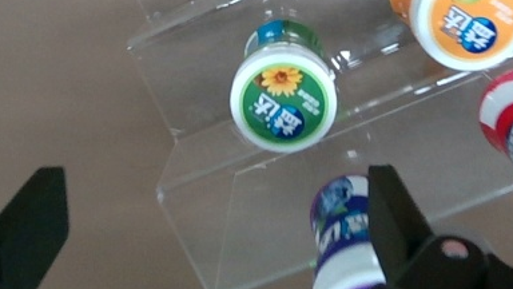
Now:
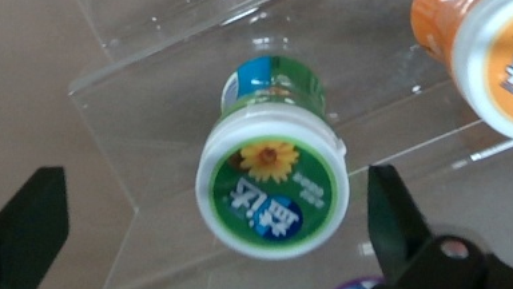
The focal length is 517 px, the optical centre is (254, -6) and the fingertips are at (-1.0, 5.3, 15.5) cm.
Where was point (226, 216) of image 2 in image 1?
[251, 120]
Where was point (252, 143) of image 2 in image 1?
[270, 68]
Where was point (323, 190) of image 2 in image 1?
[319, 102]
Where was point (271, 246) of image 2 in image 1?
[282, 143]
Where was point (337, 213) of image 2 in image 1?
[328, 119]
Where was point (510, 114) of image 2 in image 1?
[448, 50]
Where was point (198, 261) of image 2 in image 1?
[226, 164]
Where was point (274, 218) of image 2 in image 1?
[284, 122]
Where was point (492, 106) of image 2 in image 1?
[435, 44]
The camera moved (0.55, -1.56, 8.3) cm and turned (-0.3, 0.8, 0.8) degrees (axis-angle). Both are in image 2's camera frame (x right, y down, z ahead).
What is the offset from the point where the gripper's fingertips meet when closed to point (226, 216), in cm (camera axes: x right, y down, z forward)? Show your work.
Match in image 1: (251, 120)
Lens distortion: small
With the camera's turn undone = (251, 120) rotated by (0.3, -0.8, -0.8) degrees = (246, 117)
Shift in y = 117 - 216 = -99 px
Pixels from centre = 117 - (-6) = 123 px
Depth = (focal length * move down - pixels from centre * move ahead) / shift = (517 * (-1.56) - 123 * 8.3) / (-99) = (-806.52 - 1020.9) / (-99) = -1827.42 / (-99) = 18.5 cm
Right of the camera = (x - centre x) * depth / focal length = (226 - 254) * 18.5 / 517 = -1.0 cm
Down from the camera = (y - centre y) * depth / focal length = (216 - (-6)) * 18.5 / 517 = 7.9 cm
Offset = (right, down, depth) - fingertips = (-1.0, 7.9, 18.5) - (-1.0, 5.3, 15.5) = (0.0, 2.6, 3.0) cm
Between the fingers? no
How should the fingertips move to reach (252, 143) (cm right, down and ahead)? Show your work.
Match in image 1: (270, 68)
Lens distortion: small
With the camera's turn undone = (270, 68) rotated by (0.3, -0.8, -0.8) degrees = (264, 65)
Shift in y = 65 - 143 = -78 px
Pixels from centre = 65 - (-6) = 71 px
Depth = (focal length * move down - pixels from centre * move ahead) / shift = (517 * (-1.56) - 71 * 8.3) / (-78) = (-806.52 - 589.3) / (-78) = -1395.82 / (-78) = 17.9 cm
Right of the camera = (x - centre x) * depth / focal length = (252 - 254) * 17.9 / 517 = -0.1 cm
Down from the camera = (y - centre y) * depth / focal length = (143 - (-6)) * 17.9 / 517 = 5.2 cm
Offset = (right, down, depth) - fingertips = (-0.1, 5.2, 17.9) - (-1.0, 5.3, 15.5) = (0.9, -0.1, 2.4) cm
Between the fingers? no
